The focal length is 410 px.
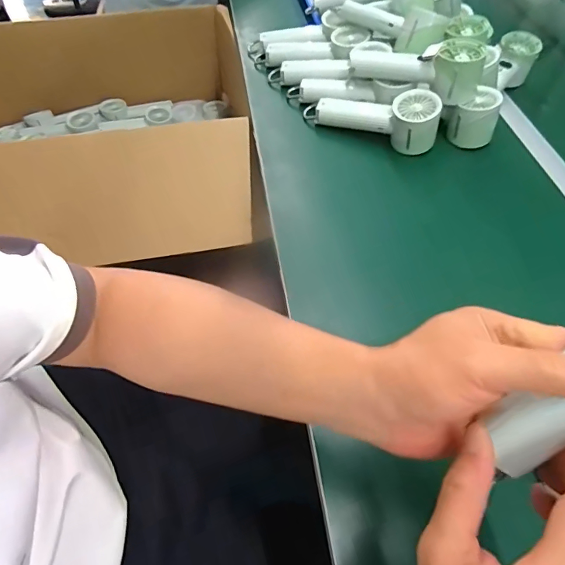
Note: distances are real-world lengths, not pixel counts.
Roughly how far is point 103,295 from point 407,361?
0.24 metres

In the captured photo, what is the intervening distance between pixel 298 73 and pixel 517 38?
0.38 meters

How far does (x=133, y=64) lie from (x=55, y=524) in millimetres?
1010

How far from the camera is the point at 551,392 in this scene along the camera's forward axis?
19.9cm

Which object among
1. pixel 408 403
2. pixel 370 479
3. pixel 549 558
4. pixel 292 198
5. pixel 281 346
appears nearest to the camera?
pixel 549 558

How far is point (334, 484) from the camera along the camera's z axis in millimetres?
445

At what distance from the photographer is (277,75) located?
2.251ft

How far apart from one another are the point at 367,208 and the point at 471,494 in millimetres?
404

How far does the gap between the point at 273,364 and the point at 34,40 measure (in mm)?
1049

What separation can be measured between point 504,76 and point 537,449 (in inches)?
26.47

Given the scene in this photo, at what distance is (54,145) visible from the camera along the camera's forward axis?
23.26 inches

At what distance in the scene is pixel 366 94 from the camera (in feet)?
2.02

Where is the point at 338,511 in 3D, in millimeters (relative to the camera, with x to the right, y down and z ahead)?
(60, 245, 436)

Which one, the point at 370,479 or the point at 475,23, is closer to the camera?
the point at 370,479

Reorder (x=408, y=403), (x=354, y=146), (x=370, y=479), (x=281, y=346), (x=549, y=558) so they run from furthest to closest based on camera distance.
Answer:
(x=354, y=146) → (x=370, y=479) → (x=281, y=346) → (x=408, y=403) → (x=549, y=558)

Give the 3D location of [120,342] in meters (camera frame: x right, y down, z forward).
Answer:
(-0.131, 0.048, 0.329)

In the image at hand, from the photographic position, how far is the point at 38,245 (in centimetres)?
31.7

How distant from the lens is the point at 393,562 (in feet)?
1.29

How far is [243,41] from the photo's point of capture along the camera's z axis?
778 mm

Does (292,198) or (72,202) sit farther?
(72,202)

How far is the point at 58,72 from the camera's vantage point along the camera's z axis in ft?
3.25

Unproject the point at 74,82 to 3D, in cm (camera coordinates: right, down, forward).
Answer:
(-51.7, -49.8, 101.3)

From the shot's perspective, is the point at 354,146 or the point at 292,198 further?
the point at 354,146
